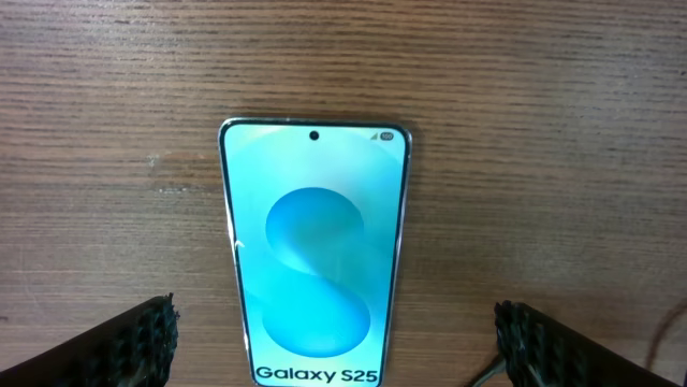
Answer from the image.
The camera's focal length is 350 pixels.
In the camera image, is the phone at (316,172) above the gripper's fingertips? yes
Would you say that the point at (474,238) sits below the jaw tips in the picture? no
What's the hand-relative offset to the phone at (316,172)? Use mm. 10 left, 21 up, 52 forward
